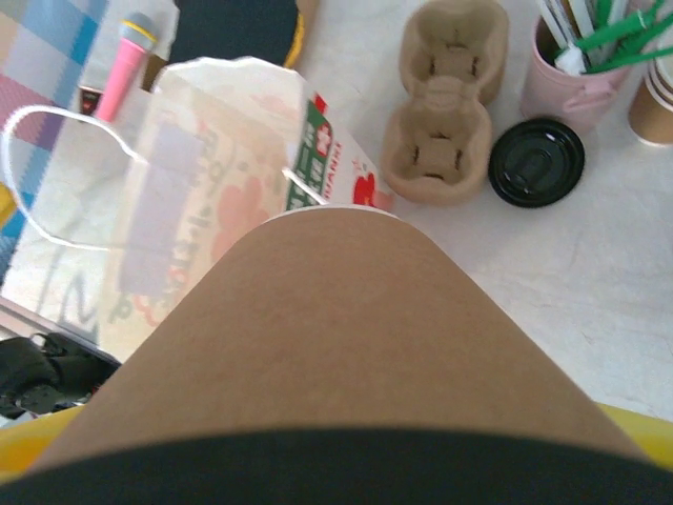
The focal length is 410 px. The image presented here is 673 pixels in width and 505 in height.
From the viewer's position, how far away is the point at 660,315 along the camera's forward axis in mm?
402

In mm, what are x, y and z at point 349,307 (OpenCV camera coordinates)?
(3, 9, 67)

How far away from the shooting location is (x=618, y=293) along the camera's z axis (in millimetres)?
416

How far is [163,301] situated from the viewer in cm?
31.4

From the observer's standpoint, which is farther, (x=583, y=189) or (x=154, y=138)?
(x=583, y=189)

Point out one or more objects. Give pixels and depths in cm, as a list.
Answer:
- two-cup pulp carrier (442, 105): 42.2 cm
- loose black lid (536, 160): 43.3 cm
- takeout coffee (337, 337): 6.0 cm

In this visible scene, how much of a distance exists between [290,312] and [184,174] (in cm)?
30.0

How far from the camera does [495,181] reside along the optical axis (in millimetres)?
443

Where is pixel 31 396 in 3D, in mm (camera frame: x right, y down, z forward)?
(-355, 168, 483)

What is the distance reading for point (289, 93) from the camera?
28.9 centimetres

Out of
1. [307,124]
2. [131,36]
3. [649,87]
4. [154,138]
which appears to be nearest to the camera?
[307,124]

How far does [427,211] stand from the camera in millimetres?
490

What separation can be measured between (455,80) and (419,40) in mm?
67

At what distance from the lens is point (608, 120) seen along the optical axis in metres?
0.443

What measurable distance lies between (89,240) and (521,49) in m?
0.667

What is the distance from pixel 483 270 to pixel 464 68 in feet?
0.743

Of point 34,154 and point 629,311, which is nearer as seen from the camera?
point 629,311

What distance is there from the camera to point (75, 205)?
2.208 feet
